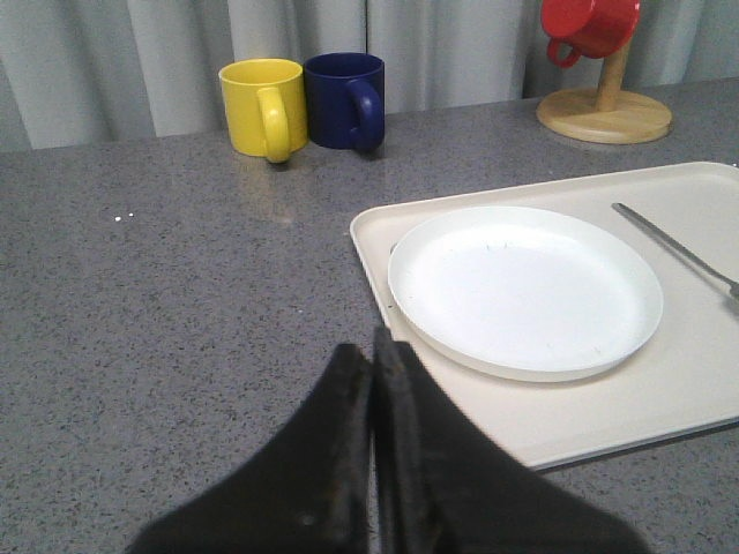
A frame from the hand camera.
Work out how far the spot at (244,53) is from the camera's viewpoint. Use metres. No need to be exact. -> 0.64 m
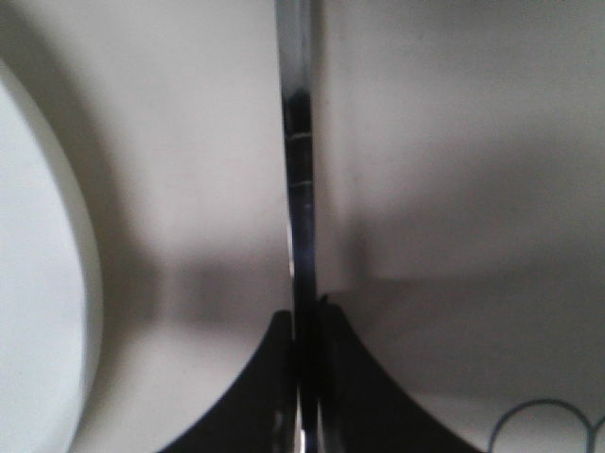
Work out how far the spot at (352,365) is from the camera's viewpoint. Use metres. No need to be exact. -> 0.08 m
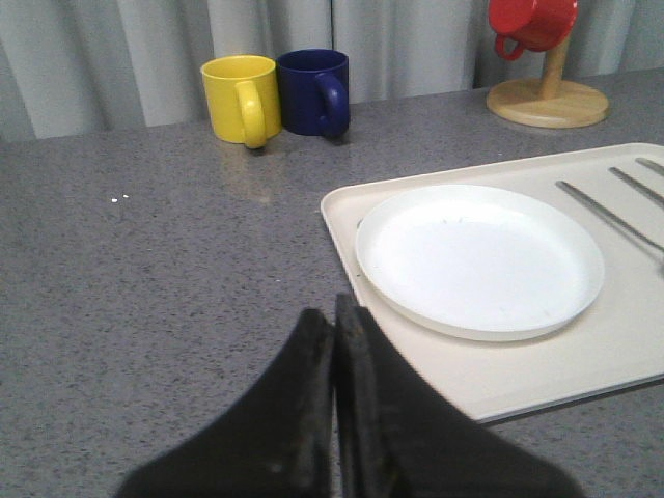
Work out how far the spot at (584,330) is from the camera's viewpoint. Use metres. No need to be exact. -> 0.35 m
